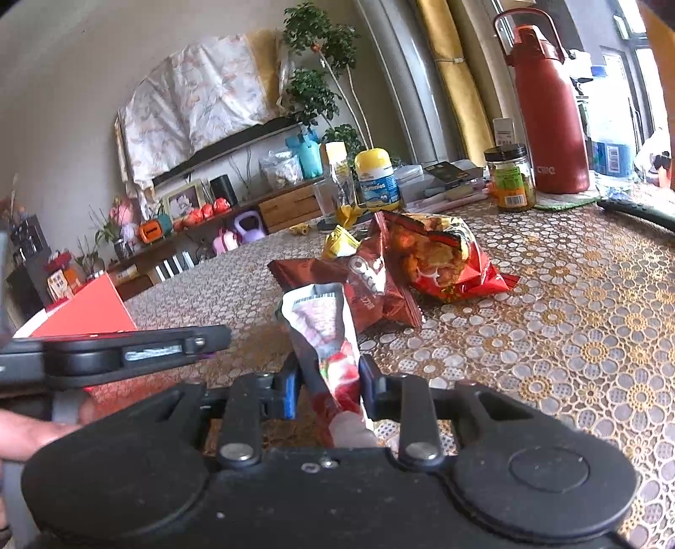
Prompt: Estimate the distance between the camera and the surface at x=428, y=438.
Response: 6.1 cm

Prompt: Between the narrow red-and-white snack pouch near x=325, y=334 and the surface at x=192, y=273, how much farther out is the latter?
Response: 50.0 cm

Prompt: Compare the surface at x=225, y=221 with the surface at x=281, y=472: which one is closer to the camera?
Response: the surface at x=281, y=472

Prompt: Judging from the image, how far is the surface at x=225, y=221 from the narrow red-and-white snack pouch near x=325, y=334?
Response: 175.0 cm

Prompt: how far away is the surface at x=309, y=191 from the camera in this shot
Response: 157.0 cm

Prompt: Distance, the surface at x=169, y=110 to the surface at x=106, y=86?
Response: 65.9 cm

Prompt: Based on this photo, what's the distance between the surface at x=192, y=273 and the surface at x=281, y=472?
Response: 63.8 cm

